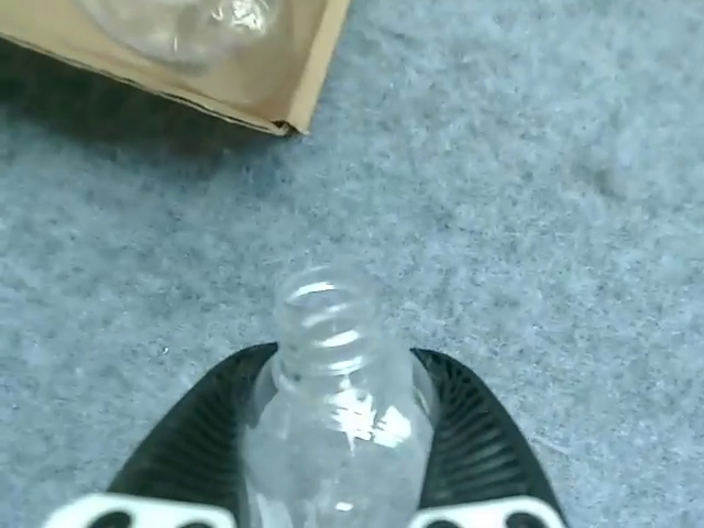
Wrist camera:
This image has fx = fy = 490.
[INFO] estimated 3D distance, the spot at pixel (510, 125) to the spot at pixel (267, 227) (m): 0.097
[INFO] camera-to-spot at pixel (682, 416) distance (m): 0.219
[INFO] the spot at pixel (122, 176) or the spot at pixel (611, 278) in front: spot at pixel (122, 176)
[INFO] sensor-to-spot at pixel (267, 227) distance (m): 0.180
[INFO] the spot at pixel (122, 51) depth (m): 0.161
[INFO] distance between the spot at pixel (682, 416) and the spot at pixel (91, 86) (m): 0.268
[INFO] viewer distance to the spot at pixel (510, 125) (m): 0.183
